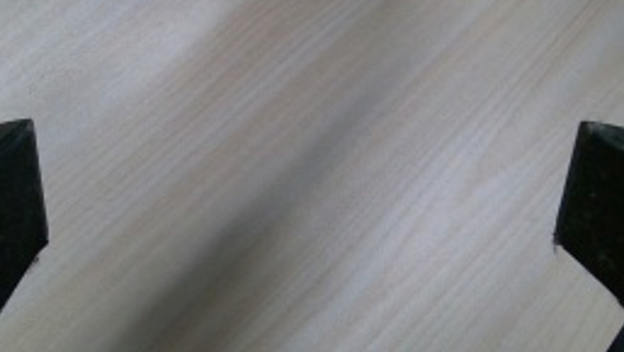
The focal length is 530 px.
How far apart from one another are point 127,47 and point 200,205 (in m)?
0.055

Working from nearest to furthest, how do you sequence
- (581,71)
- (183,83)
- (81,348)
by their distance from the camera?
(81,348)
(183,83)
(581,71)

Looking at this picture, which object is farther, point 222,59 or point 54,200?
point 222,59

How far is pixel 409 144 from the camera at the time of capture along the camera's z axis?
0.178 metres

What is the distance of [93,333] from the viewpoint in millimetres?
142

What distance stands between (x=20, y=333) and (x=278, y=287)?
0.071 m

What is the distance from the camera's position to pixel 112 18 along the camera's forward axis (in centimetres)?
15.9

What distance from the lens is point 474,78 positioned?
0.623 feet

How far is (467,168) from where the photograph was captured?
0.182 metres

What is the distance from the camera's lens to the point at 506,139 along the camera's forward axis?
189 mm

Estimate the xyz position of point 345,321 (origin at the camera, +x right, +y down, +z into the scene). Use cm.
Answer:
(1.0, 4.3, 16.2)

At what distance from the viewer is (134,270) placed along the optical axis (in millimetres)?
148

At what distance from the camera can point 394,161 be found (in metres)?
0.176

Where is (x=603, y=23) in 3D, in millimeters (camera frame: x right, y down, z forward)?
(113, -60, 211)

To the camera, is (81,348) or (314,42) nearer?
(81,348)

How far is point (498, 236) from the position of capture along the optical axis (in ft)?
0.593

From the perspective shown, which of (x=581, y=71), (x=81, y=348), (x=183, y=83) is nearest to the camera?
(x=81, y=348)

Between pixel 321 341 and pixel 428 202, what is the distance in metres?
0.056

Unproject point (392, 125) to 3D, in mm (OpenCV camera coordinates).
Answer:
(26, -17, 178)

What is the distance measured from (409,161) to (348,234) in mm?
32

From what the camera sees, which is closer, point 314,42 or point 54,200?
point 54,200

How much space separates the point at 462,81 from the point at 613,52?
67 millimetres

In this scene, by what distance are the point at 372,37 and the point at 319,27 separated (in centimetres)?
1.9
